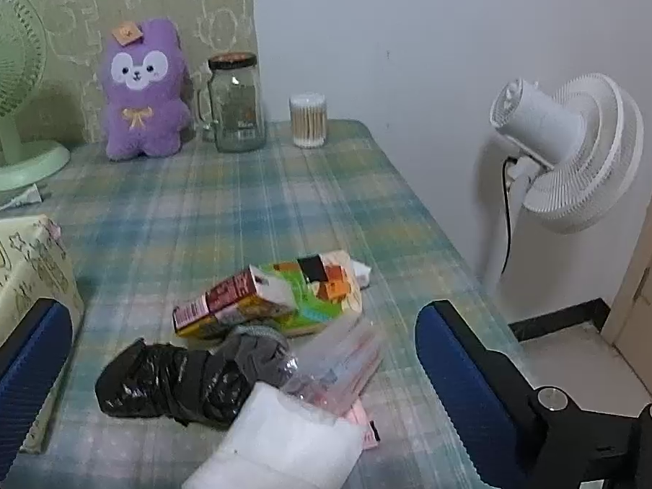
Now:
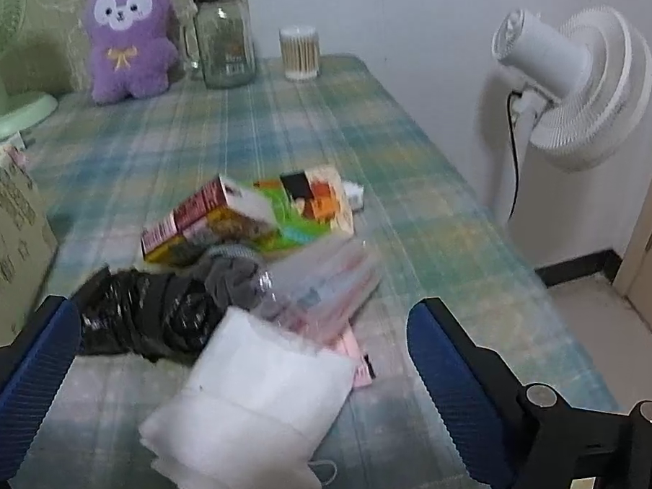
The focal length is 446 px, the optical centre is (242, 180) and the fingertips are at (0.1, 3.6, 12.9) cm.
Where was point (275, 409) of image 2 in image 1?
[298, 469]
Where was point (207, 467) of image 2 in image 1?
out of view
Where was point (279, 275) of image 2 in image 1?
[302, 358]
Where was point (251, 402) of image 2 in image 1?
[278, 463]
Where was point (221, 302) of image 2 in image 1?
[250, 378]
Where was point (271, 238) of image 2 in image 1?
[289, 317]
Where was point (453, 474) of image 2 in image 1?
out of view
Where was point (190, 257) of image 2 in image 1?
[217, 333]
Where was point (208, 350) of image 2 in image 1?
[240, 420]
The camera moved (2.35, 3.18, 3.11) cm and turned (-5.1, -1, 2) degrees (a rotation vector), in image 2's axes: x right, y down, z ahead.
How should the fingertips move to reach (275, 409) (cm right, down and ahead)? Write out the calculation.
In image 1: (298, 469)
Lens distortion: too large to triangulate
Depth: about 17.2 cm
Right of the camera: about 1.4 cm
Down from the camera: about 9.8 cm
Offset = (right, down, depth) - fingertips = (1.4, 9.8, 17.2) - (0.1, 3.6, 12.9) = (1.3, 6.2, 4.3) cm
Between the fingers? no
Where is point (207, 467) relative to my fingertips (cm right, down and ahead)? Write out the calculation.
In image 1: out of view, so can't triangulate
Depth: about 15.6 cm
Right of the camera: about -1.5 cm
Down from the camera: about 11.8 cm
Offset = (right, down, depth) - fingertips = (-1.5, 11.8, 15.6) - (0.1, 3.6, 12.9) = (-1.6, 8.2, 2.7) cm
Between the fingers? no
